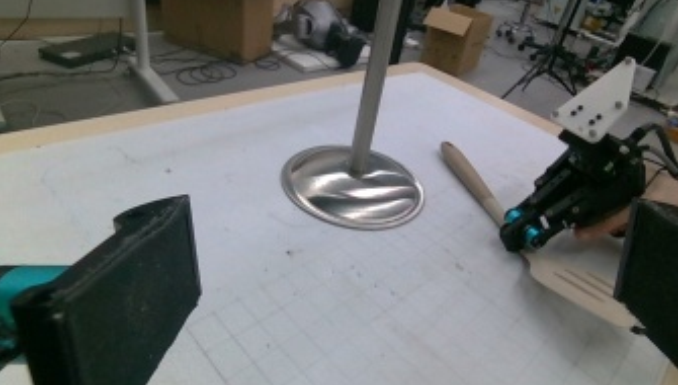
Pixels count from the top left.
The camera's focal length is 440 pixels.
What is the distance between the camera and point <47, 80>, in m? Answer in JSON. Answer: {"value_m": 1.861}
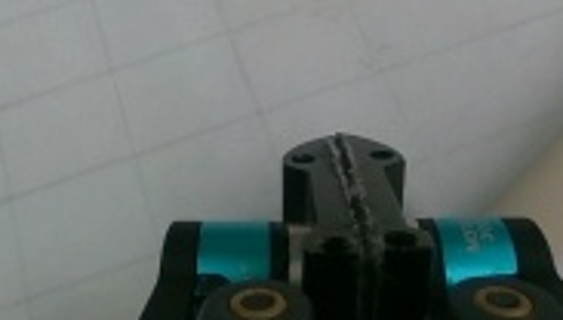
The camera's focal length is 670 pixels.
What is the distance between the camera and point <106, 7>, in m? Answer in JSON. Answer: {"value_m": 0.136}
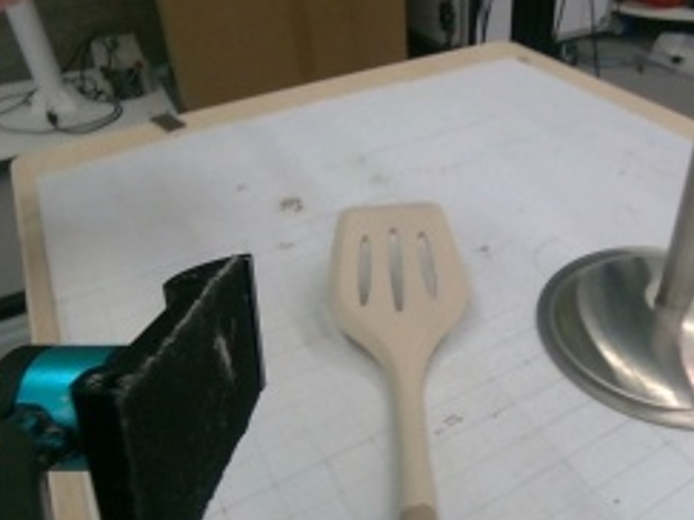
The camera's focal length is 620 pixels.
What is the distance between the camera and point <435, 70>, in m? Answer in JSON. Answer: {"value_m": 0.708}
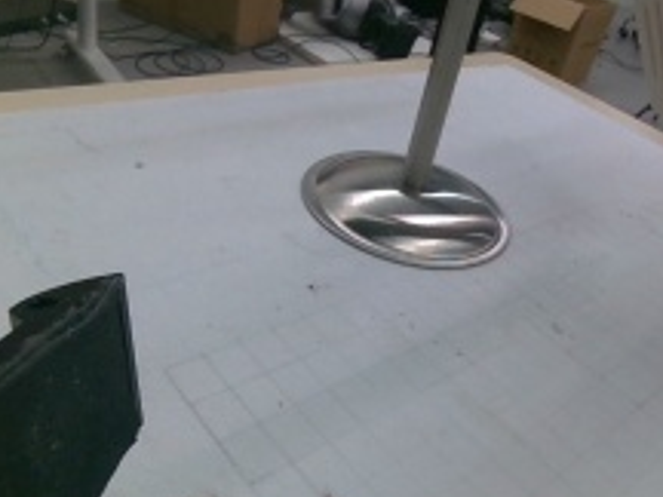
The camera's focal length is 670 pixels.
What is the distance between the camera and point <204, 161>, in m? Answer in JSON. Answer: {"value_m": 0.471}
